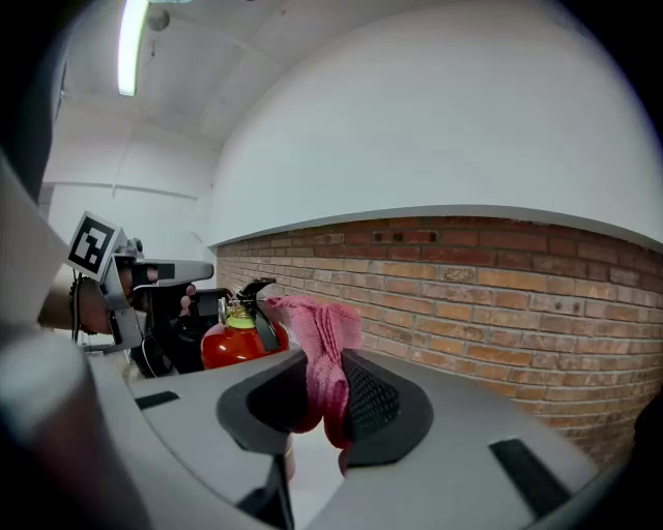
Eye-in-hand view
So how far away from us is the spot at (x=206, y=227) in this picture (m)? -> 1.713
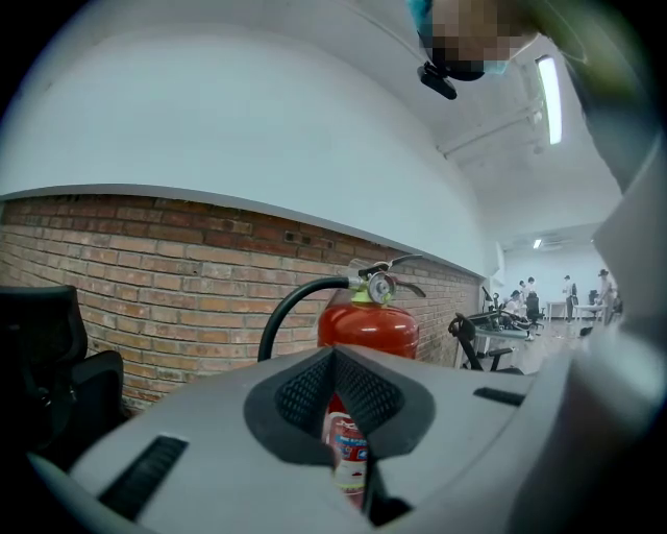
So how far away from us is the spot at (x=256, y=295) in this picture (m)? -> 0.561
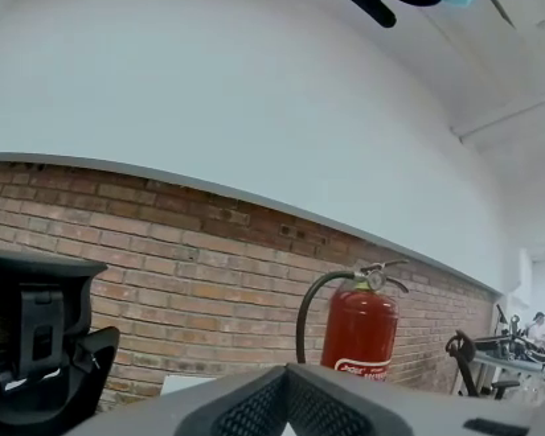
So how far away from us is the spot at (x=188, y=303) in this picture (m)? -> 0.640
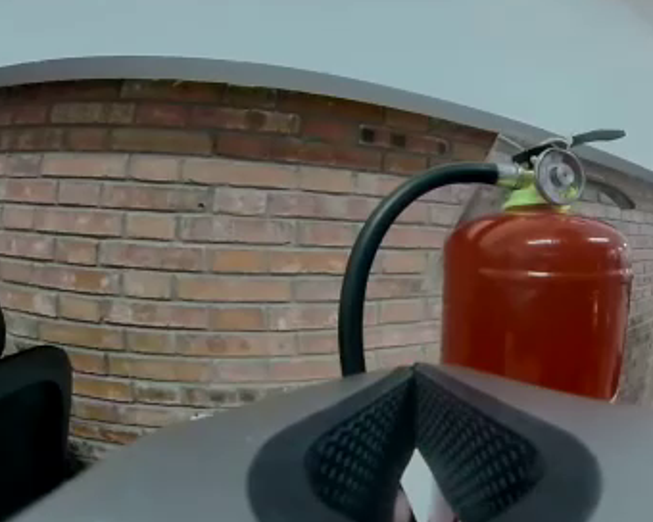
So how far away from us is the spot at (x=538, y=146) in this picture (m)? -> 0.145
